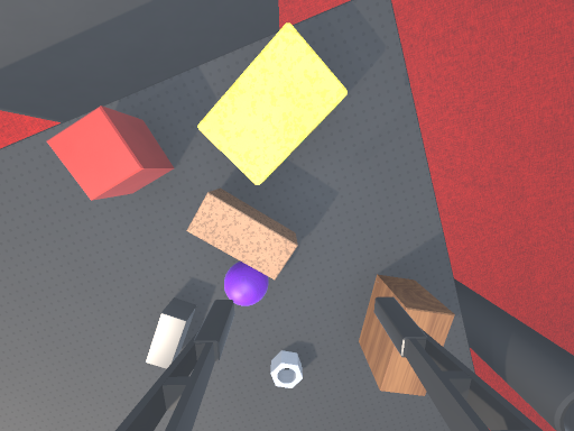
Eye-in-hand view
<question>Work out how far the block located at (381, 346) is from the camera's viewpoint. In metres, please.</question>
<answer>Looks like 0.206 metres.</answer>
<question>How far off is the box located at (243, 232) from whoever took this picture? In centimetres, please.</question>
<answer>Looks like 18.5 centimetres.</answer>
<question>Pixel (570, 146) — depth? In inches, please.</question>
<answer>The camera is 41.2 inches from pixel (570, 146).</answer>
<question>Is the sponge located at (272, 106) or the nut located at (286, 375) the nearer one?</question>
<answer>The sponge.</answer>
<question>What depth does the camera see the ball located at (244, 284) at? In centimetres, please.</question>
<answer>Maybe 19.2 centimetres.</answer>
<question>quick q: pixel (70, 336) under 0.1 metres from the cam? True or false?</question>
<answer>false</answer>
